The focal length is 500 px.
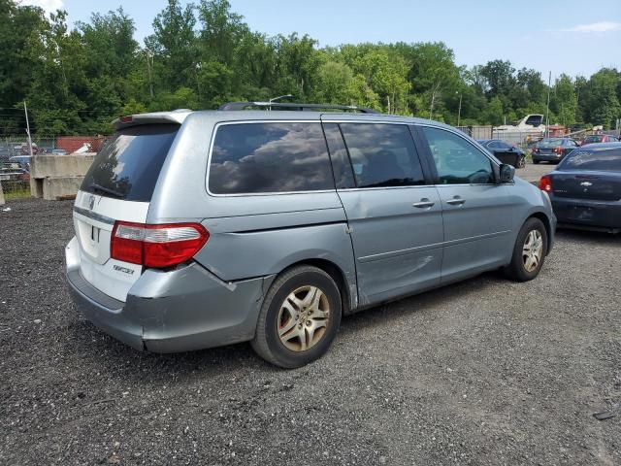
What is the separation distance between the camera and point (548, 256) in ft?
22.3

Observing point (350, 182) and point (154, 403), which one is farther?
point (350, 182)

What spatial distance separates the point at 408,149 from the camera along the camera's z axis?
4371 mm

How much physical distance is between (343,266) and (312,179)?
26.7 inches

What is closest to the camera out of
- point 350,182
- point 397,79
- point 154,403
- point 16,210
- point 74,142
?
point 154,403

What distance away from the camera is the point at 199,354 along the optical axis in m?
3.83

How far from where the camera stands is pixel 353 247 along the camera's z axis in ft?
12.3

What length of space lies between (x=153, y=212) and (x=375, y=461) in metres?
1.85

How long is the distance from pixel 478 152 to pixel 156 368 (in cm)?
361

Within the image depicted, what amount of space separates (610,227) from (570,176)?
992mm

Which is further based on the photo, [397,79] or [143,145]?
[397,79]

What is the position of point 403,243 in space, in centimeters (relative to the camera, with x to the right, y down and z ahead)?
(76, 8, 411)

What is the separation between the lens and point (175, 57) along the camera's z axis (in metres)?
64.6

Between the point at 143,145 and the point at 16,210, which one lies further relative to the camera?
the point at 16,210

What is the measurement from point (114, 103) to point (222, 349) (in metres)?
60.5

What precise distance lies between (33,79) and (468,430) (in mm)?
66500

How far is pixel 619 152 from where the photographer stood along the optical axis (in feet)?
26.1

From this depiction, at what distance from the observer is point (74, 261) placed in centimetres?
388

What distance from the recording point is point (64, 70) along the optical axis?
181ft

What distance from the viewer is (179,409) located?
3096 millimetres

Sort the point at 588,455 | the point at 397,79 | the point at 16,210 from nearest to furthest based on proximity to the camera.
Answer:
1. the point at 588,455
2. the point at 16,210
3. the point at 397,79

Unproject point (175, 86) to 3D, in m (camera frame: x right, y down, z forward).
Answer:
(-17.41, -18.79, 64.56)

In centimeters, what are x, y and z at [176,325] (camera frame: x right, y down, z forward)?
(-81, 56, 301)
